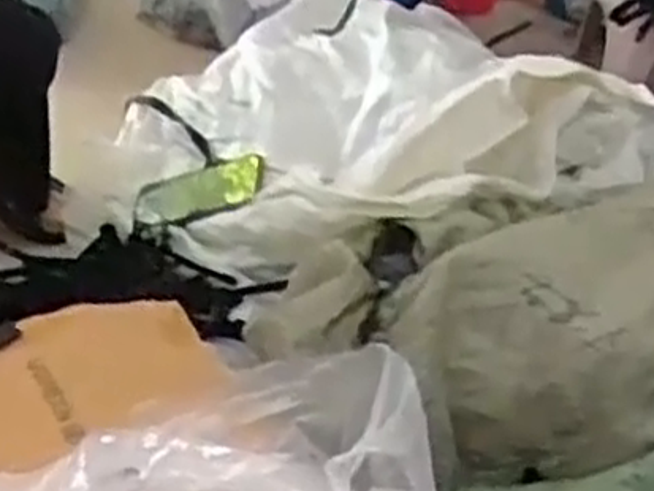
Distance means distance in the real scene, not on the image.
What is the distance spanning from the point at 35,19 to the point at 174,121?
0.674 feet

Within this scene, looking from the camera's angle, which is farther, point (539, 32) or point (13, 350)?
point (539, 32)

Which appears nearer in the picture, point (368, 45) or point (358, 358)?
point (358, 358)

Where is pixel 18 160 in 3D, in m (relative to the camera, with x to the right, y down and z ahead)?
(-0.348, -0.094, 1.327)

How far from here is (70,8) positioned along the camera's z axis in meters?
1.760

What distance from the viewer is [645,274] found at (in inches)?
37.21

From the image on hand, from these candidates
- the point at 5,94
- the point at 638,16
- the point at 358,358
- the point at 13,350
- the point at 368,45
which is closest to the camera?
the point at 358,358

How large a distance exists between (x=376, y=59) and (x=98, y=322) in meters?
0.746

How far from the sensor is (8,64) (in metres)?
1.246

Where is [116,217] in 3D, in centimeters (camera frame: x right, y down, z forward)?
(-23.1, -2.8, 126.6)

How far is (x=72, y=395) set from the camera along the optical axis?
0.759 meters

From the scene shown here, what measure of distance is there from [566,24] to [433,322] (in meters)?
1.240

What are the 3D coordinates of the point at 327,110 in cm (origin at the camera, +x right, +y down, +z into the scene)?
(0.4, -16.4, 134.9)

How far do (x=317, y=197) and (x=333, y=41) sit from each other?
1.317 ft

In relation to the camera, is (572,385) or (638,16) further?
(638,16)

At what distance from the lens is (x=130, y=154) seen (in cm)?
134.3

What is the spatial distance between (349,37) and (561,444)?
2.430 feet

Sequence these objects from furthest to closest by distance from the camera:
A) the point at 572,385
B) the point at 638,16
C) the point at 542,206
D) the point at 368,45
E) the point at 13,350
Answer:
the point at 638,16 → the point at 368,45 → the point at 542,206 → the point at 572,385 → the point at 13,350

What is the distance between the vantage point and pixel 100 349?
77.1 centimetres

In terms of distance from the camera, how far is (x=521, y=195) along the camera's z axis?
44.21 inches

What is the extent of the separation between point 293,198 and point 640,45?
0.767 meters

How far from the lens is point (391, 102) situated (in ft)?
4.295

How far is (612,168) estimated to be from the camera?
1.216 metres
